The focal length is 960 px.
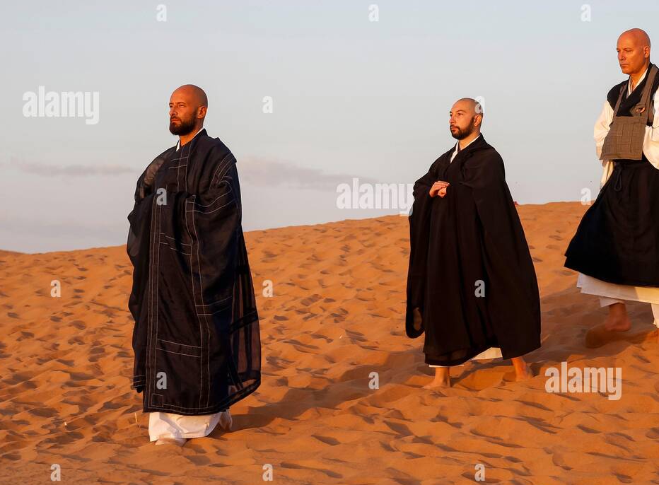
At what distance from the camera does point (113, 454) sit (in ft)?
19.7

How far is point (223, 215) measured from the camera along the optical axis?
628 centimetres

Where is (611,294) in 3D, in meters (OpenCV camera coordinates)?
(2.28, 0.42, 7.68)

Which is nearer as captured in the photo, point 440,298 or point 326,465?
point 326,465

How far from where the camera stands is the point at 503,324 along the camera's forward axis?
6.91 metres

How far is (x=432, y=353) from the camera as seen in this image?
696cm

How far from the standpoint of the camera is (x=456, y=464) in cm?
530

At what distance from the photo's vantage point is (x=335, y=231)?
15.3 m

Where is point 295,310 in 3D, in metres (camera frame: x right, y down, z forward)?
(-0.39, 0.76, 10.86)

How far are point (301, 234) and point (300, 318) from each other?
5.17 m

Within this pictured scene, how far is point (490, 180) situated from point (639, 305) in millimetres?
2893

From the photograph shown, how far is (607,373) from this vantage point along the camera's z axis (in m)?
6.95

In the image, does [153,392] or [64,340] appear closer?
[153,392]

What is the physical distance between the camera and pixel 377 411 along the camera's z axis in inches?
265

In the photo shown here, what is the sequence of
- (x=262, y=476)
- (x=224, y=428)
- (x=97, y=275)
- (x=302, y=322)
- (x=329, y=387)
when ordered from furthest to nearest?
1. (x=97, y=275)
2. (x=302, y=322)
3. (x=329, y=387)
4. (x=224, y=428)
5. (x=262, y=476)

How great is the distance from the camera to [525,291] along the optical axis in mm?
6899

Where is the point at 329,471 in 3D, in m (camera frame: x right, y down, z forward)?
(0.00, 1.28, 5.35)

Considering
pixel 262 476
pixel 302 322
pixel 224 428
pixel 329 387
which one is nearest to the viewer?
pixel 262 476

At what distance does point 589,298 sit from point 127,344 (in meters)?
4.79

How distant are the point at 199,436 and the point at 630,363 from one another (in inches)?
129

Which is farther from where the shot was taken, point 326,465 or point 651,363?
point 651,363

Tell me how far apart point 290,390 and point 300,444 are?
5.58ft

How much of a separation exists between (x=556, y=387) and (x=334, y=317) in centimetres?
384
